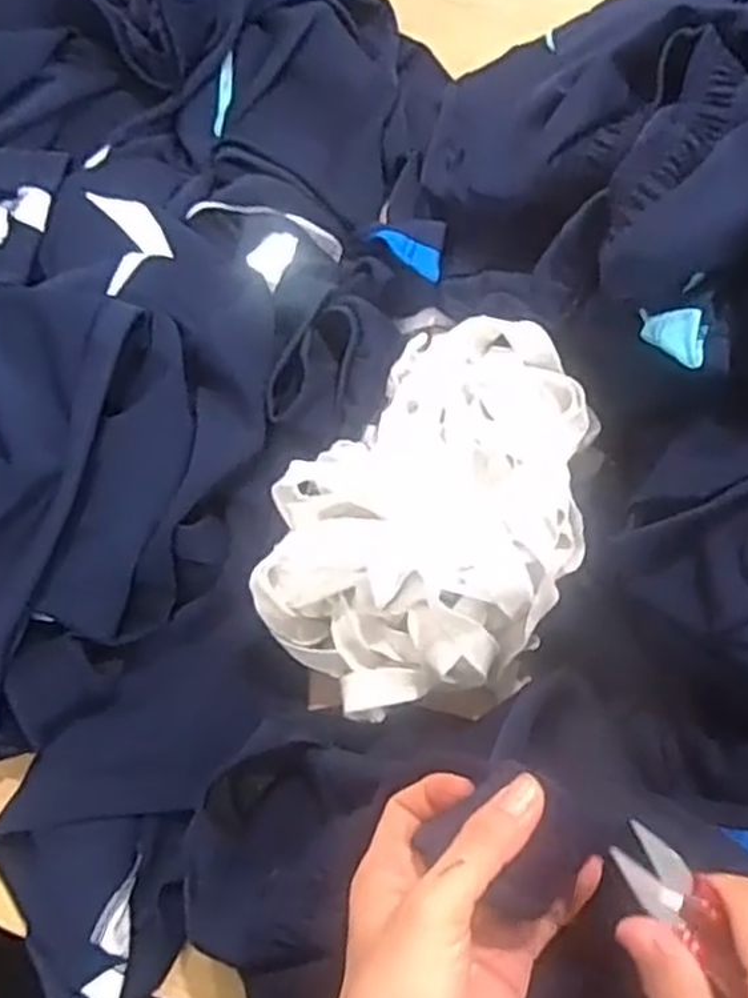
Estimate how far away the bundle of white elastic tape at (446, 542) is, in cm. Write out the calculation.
Endpoints: (428, 320), (430, 706)
Actual size ≈ 22.7 cm
Size in pixels = √((430 - 428)² + (706 - 320)²) = 386 px
Focal length ≈ 870 px
Depth = focal length · actual size / size in pixels = 870 · 22.7 / 386 = 51.2 cm
